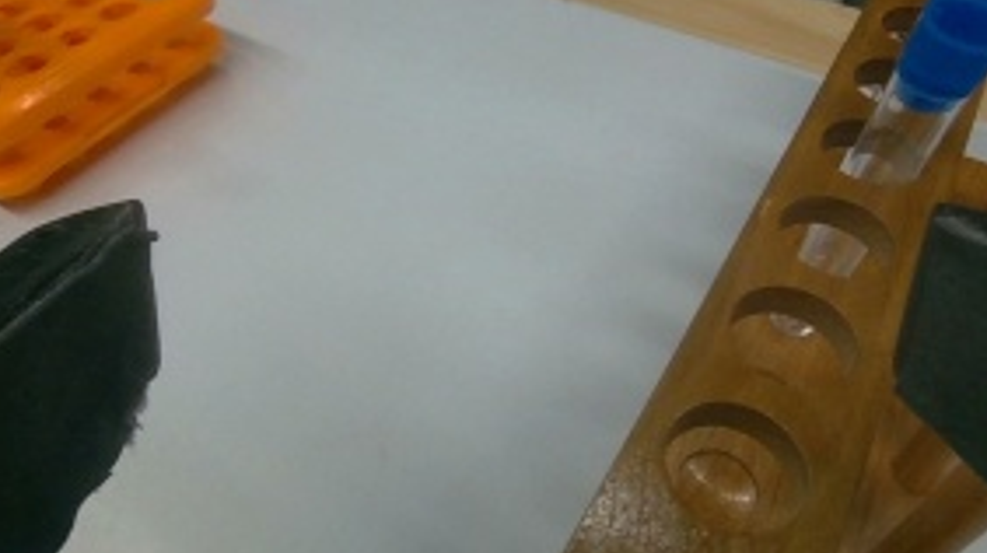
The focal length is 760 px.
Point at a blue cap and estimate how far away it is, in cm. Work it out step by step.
Pixel: (964, 33)
Edges: (923, 110), (984, 0)
Span in the image = sqrt((984 - 923)^2 + (110 - 0)^2) = 126 px
Real span ≈ 2.3 cm
Distance from the camera = focal length * real span / span in the image = 760 * 2.3 / 126 = 13.9 cm
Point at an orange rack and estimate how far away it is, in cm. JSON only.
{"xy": [96, 36], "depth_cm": 30.5}
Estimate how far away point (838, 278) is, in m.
0.149
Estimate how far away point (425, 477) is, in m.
0.214
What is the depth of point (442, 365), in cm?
24.0
